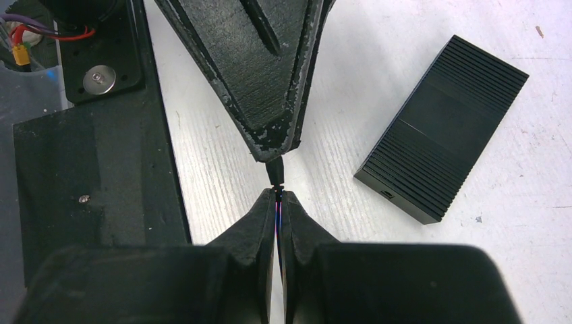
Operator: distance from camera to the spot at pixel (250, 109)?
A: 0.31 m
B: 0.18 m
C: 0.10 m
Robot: C: 0.10 m
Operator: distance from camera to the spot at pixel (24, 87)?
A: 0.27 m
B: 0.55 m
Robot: A: 0.27 m
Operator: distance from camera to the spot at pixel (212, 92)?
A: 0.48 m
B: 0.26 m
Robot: B: 0.26 m
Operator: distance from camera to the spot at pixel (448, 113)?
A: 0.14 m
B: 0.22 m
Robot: B: 0.22 m
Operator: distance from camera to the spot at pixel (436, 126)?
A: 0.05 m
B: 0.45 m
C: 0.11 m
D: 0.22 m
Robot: D: 0.22 m
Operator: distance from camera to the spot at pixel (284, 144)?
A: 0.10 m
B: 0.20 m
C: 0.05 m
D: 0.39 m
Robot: A: 0.10 m
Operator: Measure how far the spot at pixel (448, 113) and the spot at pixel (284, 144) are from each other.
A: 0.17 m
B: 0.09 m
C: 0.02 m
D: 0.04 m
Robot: A: 0.17 m
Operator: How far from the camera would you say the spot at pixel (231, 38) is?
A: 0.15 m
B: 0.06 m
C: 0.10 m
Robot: C: 0.10 m
